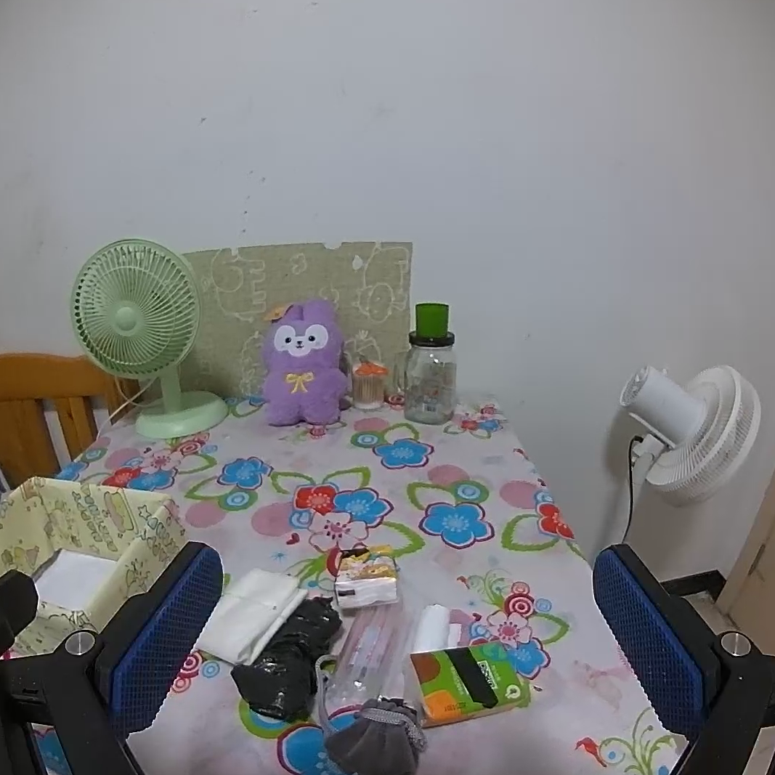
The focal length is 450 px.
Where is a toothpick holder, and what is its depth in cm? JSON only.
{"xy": [368, 386], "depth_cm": 75.1}
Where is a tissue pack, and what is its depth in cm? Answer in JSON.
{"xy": [366, 579], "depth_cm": 33.8}
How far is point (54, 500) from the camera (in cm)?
34.4
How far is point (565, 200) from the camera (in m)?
0.718
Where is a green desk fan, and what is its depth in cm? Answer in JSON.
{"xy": [141, 335], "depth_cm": 55.2}
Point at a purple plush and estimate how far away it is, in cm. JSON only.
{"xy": [306, 364], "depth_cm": 69.5}
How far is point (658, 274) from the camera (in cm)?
77.9
